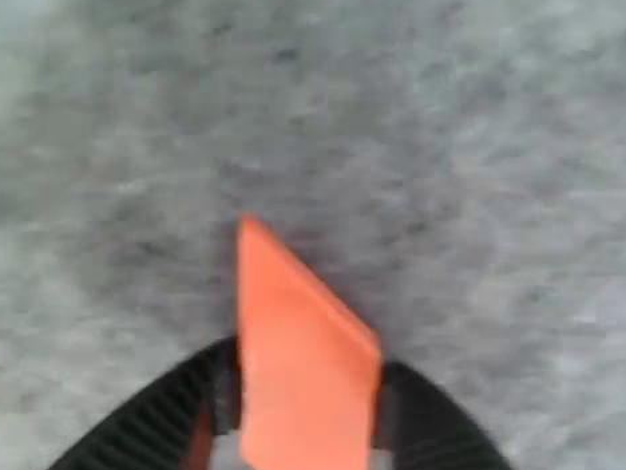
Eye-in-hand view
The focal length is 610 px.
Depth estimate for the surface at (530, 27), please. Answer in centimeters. 8.7 centimeters
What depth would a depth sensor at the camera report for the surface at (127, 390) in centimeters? 11.4 centimeters
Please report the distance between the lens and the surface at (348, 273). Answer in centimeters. 10.2 centimeters
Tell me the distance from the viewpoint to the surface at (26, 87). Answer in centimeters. 9.0 centimeters
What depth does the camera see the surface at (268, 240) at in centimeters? 10.4 centimeters
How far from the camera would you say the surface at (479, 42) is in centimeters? 8.7 centimeters
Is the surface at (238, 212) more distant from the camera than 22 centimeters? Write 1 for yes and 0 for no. 0
